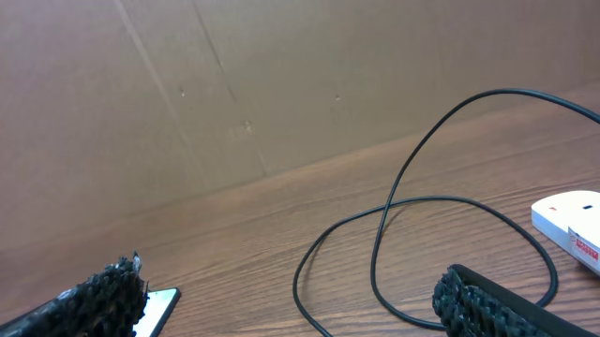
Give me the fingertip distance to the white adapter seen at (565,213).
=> 310 mm.
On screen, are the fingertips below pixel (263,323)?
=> No.
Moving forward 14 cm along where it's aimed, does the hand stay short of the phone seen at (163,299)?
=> Yes.
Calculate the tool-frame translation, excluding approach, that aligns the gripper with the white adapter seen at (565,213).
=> Right 248 mm, down 84 mm.
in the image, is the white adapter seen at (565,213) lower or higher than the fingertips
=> Higher.
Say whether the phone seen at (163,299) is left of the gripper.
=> Yes.
